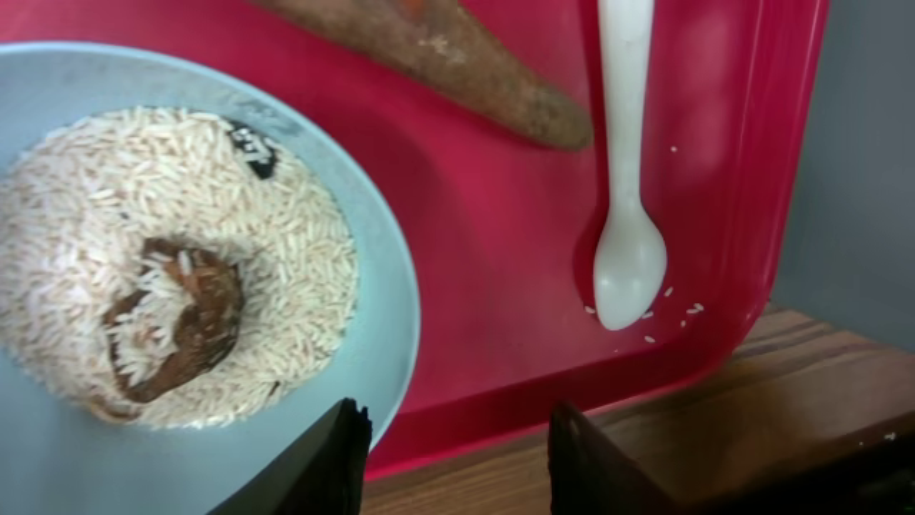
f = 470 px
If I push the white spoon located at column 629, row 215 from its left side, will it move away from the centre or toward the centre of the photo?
away from the centre
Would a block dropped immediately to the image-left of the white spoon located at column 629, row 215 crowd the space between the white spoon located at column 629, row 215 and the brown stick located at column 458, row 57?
yes
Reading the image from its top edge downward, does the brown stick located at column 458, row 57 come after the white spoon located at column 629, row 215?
no
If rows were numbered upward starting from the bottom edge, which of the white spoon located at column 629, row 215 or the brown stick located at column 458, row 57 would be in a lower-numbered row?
the white spoon
